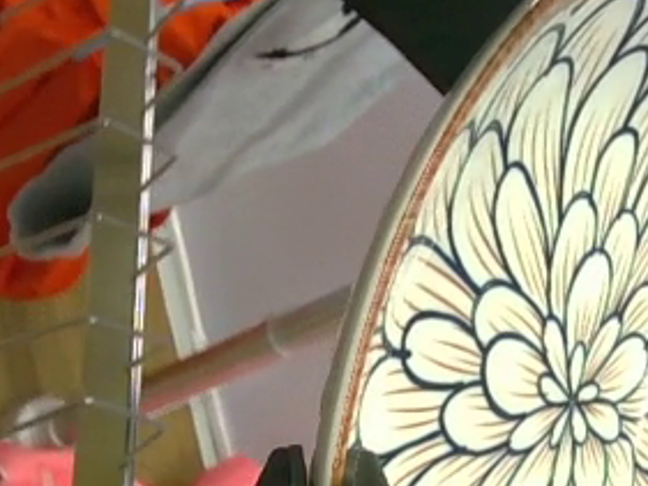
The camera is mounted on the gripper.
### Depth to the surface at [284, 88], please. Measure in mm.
That's 450 millimeters.

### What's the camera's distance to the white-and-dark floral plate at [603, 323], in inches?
Depth: 8.0 inches.

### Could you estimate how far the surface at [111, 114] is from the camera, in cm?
The depth is 30.6 centimeters.

